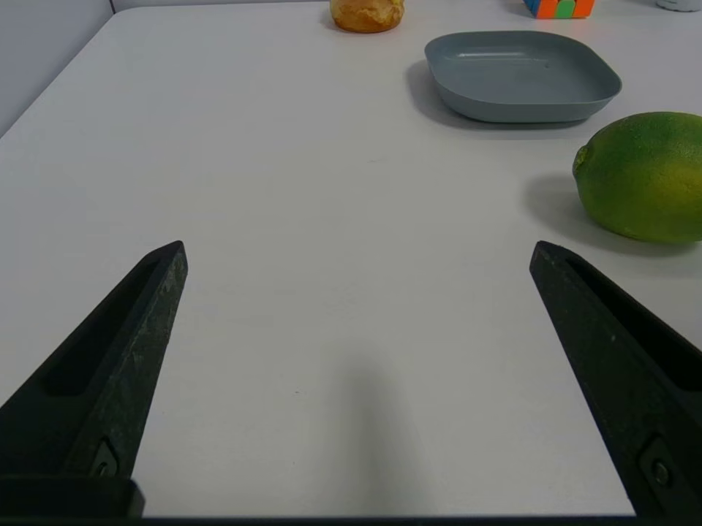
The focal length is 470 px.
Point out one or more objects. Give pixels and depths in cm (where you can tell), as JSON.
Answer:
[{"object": "dish", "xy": [519, 76], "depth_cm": 39.7}, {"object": "cream puff", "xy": [366, 13]}]

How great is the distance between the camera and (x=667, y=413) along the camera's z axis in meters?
0.077

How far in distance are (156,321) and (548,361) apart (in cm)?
16.6

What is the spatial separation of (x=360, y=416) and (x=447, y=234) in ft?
0.388

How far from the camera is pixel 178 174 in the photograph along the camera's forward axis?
30.1cm

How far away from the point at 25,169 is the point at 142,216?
11.1 centimetres

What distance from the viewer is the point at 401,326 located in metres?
0.216

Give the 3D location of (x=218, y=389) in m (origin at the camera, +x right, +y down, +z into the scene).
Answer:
(-0.055, 0.052, 0.191)

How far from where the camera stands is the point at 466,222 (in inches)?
10.55

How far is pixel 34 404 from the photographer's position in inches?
2.68

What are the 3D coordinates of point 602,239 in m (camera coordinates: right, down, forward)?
(0.134, -0.013, 0.260)

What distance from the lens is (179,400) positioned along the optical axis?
187 millimetres

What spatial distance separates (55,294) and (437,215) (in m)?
0.207

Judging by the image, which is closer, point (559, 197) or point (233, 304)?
point (233, 304)

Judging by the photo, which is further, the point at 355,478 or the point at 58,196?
the point at 58,196

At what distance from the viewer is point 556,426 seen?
18.3 centimetres

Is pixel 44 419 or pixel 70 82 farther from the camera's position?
pixel 70 82

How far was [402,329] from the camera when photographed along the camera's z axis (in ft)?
0.705
